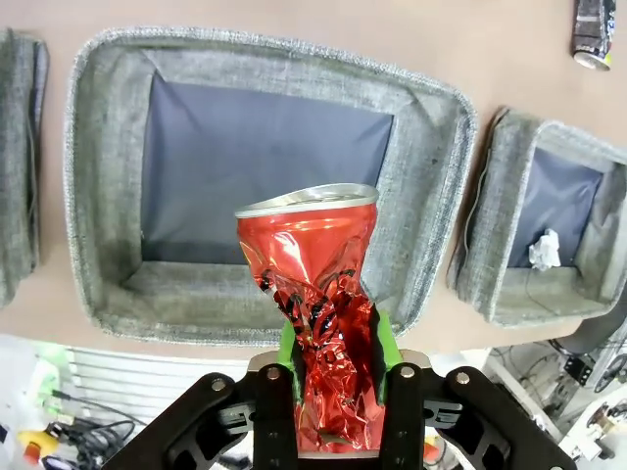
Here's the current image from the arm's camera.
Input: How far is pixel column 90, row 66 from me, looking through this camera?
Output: Its depth is about 16.6 centimetres.
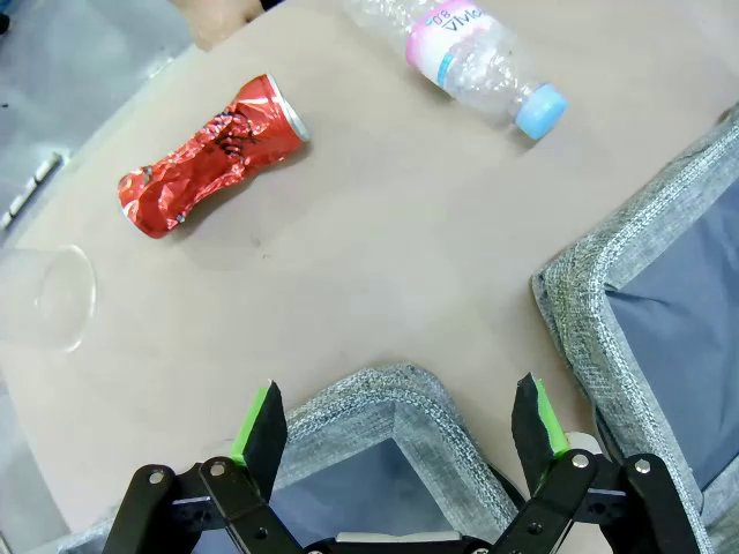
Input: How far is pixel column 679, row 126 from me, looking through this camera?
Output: Its depth is about 22.5 centimetres.
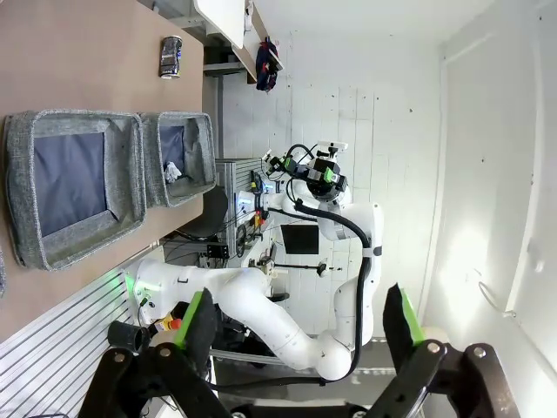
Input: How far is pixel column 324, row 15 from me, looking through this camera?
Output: Its depth is about 275.8 centimetres.
